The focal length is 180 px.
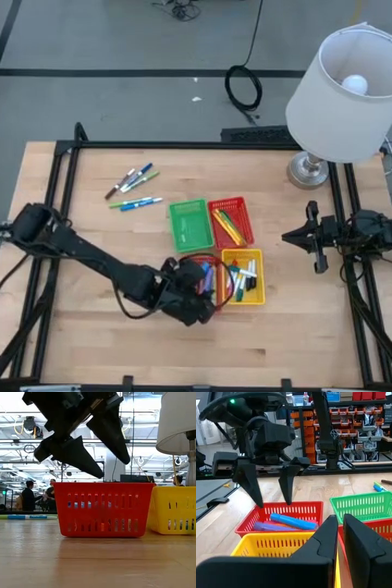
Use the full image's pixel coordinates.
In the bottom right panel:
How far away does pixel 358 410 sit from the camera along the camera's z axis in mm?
2069

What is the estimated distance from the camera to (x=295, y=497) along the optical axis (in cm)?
57.3

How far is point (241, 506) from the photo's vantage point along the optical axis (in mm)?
555

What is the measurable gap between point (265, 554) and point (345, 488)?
1.230ft

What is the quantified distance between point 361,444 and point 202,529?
2.06 meters

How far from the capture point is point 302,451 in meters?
2.78

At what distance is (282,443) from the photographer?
1.046 feet

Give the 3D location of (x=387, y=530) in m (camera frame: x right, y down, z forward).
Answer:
(0.169, 0.072, 0.299)

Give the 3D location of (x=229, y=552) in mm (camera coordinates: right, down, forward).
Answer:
(-120, 120, 360)

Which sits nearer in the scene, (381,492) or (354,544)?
(354,544)

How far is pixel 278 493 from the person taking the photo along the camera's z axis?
61.9 centimetres

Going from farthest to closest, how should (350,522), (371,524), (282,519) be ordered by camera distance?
(282,519) → (371,524) → (350,522)

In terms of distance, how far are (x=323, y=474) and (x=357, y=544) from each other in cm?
68.9

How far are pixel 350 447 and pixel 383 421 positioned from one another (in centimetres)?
49.6

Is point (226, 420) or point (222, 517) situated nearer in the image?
point (226, 420)

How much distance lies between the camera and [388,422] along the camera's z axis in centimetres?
210.6

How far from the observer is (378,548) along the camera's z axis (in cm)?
6.1
